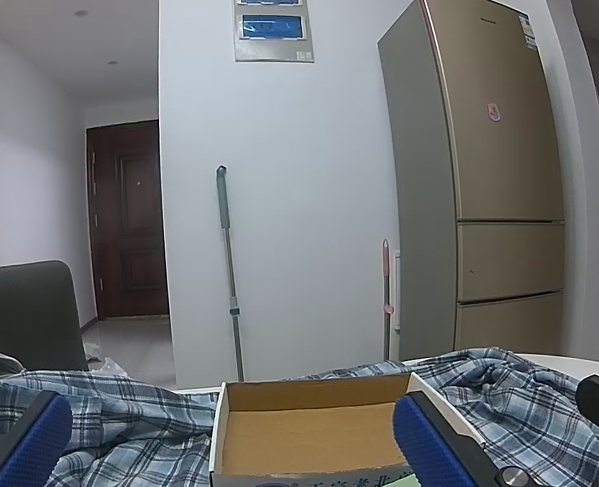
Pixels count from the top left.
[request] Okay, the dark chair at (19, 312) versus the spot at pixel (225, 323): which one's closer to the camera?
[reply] the dark chair at (19, 312)
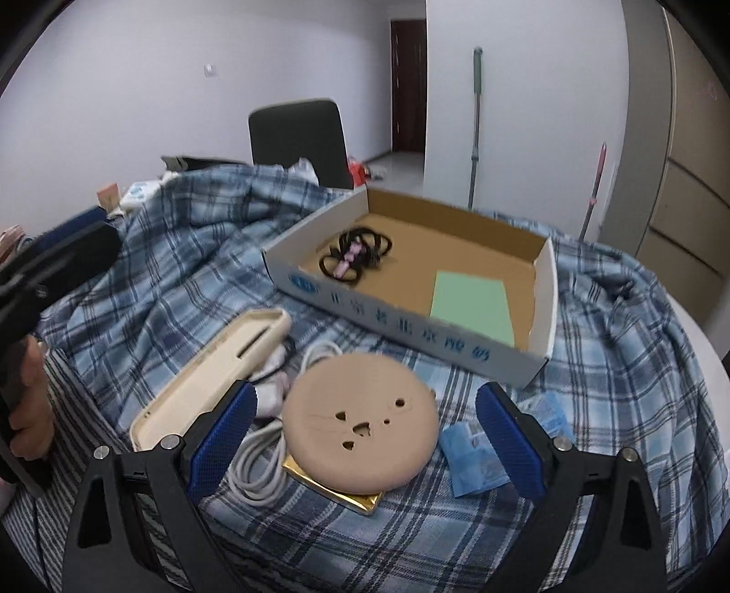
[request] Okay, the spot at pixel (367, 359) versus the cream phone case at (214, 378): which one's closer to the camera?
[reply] the spot at pixel (367, 359)
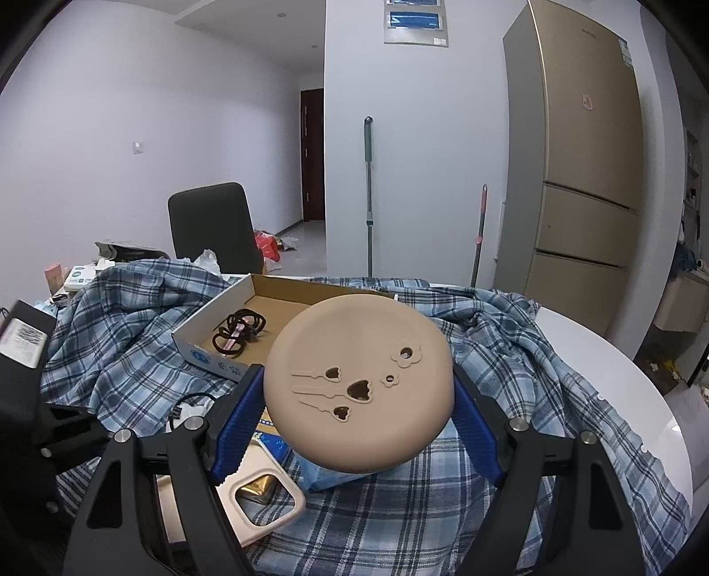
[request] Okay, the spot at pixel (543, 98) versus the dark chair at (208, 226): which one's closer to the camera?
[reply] the spot at pixel (543, 98)
